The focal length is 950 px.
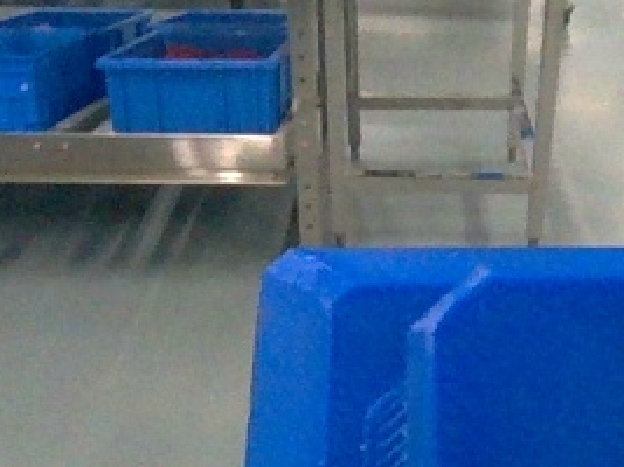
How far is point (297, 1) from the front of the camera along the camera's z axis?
1.984 m

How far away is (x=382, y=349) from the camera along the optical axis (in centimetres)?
6.8

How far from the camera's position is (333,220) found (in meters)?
2.314

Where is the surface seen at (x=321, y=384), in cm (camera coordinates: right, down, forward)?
(0.1, 1.1, 6.7)

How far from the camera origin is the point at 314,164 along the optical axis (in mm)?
2168

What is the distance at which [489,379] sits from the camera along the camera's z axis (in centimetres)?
6.2

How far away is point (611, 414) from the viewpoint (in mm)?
62

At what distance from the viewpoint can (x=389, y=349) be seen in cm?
6.8

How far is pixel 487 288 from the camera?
0.065 meters

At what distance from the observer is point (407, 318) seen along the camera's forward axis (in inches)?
2.69
